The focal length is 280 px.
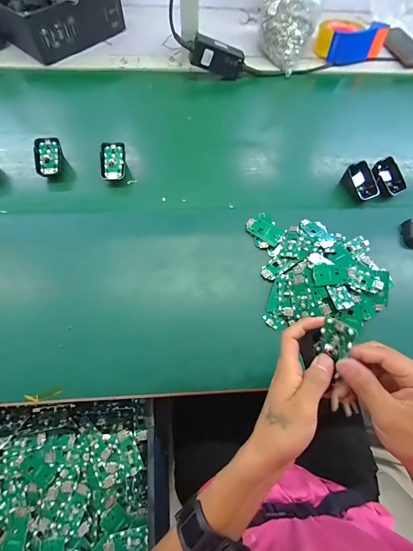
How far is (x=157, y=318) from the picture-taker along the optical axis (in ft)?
1.448

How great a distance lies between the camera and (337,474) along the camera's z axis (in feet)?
1.693

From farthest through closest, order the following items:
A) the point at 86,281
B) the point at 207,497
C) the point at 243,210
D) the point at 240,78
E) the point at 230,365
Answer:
the point at 240,78, the point at 243,210, the point at 86,281, the point at 230,365, the point at 207,497

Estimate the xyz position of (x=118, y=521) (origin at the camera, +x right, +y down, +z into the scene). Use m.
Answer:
(-0.127, 0.357, 0.410)

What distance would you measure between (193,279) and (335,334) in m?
0.241

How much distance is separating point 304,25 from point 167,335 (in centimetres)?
75.3

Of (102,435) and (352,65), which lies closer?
(102,435)

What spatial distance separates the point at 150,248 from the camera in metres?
0.480

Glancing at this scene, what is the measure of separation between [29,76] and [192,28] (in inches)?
16.98

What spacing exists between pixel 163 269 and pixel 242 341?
0.171 m

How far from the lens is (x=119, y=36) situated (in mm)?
712

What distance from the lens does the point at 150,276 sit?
46.6cm

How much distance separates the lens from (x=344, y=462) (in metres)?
0.520

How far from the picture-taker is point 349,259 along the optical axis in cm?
46.5

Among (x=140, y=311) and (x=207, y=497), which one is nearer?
(x=207, y=497)

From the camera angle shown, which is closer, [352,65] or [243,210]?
[243,210]

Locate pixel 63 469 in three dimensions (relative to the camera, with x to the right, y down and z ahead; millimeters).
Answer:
(-220, 299, 435)

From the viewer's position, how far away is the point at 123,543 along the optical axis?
1.307 feet

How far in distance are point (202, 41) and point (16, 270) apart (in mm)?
581

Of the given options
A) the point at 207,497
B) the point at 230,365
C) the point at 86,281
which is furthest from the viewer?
the point at 86,281

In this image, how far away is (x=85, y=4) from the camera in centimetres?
62.6

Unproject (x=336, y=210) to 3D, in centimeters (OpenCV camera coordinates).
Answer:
(25.4, -12.7, 55.1)

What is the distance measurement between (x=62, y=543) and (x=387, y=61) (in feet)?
3.857
